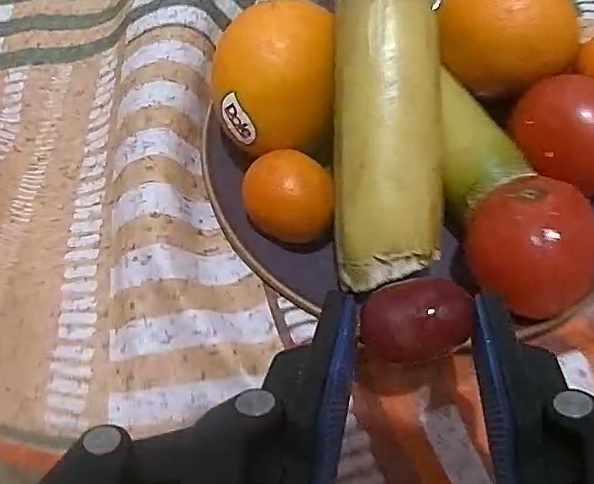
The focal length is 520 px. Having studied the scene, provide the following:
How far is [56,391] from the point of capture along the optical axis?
0.570ft

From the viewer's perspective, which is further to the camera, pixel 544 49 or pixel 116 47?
pixel 116 47

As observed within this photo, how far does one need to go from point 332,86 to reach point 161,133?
0.072m

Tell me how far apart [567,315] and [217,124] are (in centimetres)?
15.8

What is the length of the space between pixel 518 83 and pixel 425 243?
0.280ft

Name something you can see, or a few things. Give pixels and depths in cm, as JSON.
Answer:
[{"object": "dark red plum", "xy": [416, 318], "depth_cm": 11.1}, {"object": "dark plate", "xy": [282, 260], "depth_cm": 18.2}]

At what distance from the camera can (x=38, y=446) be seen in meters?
0.155

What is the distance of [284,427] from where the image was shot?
0.083 metres

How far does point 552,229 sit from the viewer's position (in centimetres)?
14.5

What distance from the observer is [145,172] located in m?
0.192

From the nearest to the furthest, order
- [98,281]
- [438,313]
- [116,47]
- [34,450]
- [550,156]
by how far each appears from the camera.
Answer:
[438,313], [34,450], [550,156], [98,281], [116,47]

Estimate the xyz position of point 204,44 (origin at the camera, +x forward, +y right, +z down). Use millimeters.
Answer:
(229, -47, -90)

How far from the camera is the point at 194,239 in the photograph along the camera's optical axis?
190 mm

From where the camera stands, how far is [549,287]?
0.484 feet

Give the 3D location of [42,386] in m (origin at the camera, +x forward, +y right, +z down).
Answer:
(0.172, -0.098, 0.055)

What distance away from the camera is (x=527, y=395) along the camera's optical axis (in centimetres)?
8.0

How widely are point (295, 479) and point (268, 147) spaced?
13.2 cm

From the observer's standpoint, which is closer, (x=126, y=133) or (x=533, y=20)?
(x=533, y=20)
